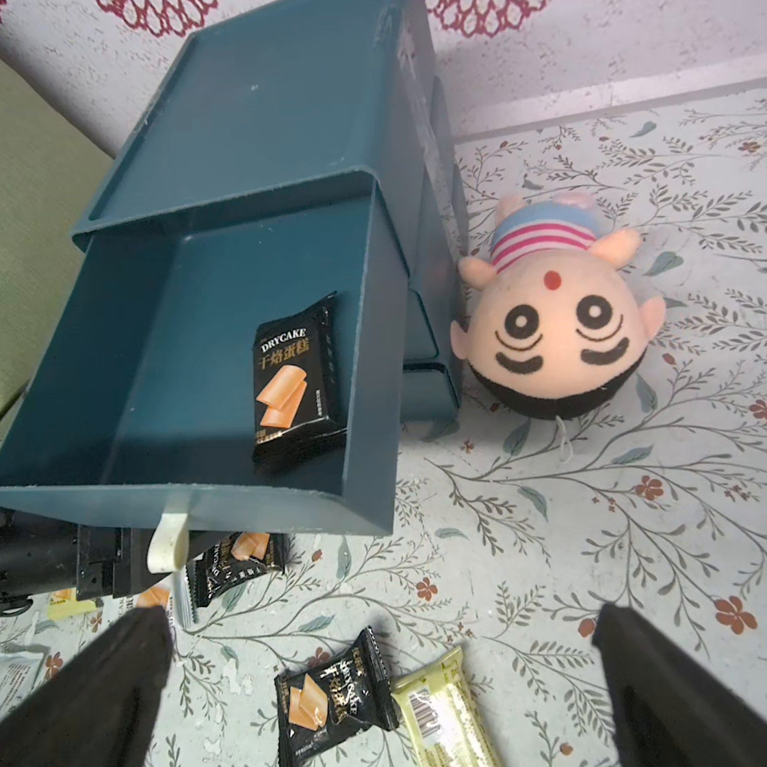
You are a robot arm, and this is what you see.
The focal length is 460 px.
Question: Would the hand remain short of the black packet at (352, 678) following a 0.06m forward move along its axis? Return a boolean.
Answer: true

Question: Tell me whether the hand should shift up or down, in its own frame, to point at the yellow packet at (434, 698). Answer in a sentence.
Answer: To aim directly at the yellow packet at (434, 698), the end effector must shift, in its own frame, down.

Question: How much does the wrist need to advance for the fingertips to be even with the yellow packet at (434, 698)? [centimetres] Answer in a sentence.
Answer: Counting only the direction the gripper points, the yellow packet at (434, 698) is ahead of the jaw tips by 10.5cm.

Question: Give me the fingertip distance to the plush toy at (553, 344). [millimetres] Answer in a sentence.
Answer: Measured at the fingertips, my distance to the plush toy at (553, 344) is 233mm.

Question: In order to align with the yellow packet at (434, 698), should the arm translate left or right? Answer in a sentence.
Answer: The yellow packet at (434, 698) lies to the gripper's right.

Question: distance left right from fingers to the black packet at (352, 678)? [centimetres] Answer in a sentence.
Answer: The TCP must translate sideways to align with the black packet at (352, 678), by 2.0cm left.

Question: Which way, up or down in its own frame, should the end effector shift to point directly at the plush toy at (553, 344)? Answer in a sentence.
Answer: In the gripper's own frame, pointing straight at the plush toy at (553, 344) requires the gripper to move down.

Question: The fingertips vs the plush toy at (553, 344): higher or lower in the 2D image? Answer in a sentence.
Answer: The fingertips are lower in the 2D image.

